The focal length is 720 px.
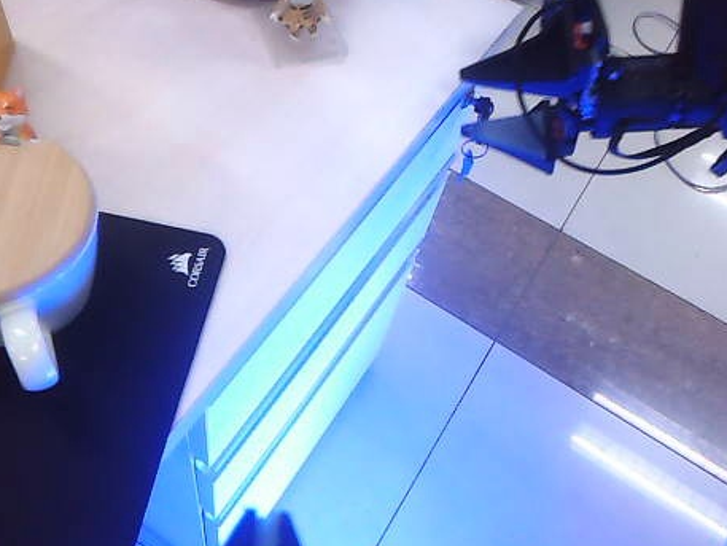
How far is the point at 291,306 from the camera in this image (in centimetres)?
45.2

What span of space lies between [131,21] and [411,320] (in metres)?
0.83

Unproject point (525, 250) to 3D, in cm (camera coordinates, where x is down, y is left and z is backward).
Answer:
(-4.4, -31.2, -140.3)

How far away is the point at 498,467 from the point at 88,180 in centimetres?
95.0

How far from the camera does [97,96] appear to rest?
503mm

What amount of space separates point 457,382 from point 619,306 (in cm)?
36.4

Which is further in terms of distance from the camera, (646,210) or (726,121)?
(646,210)

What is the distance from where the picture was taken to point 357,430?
1.17 metres

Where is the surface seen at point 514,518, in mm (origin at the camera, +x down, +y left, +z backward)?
(372, -229, -1136)

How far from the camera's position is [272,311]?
17.33 inches

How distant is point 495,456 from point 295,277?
823 mm

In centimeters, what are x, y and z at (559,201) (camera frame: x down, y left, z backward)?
(-14.6, -39.6, -147.6)

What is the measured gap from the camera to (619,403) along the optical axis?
4.150ft

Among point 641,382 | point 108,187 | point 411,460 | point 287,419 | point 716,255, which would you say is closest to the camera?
point 108,187

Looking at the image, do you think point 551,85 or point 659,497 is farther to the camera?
point 659,497

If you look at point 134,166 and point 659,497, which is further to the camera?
point 659,497

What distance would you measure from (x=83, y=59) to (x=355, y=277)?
11.39 inches

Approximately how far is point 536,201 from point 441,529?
67.8cm

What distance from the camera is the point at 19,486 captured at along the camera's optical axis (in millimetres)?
363

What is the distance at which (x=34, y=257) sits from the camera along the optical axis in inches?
13.31

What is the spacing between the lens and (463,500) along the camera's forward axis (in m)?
1.14

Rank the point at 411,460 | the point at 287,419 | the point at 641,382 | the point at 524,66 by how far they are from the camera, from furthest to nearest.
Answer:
the point at 641,382, the point at 411,460, the point at 287,419, the point at 524,66

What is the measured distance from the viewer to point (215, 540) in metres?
0.80
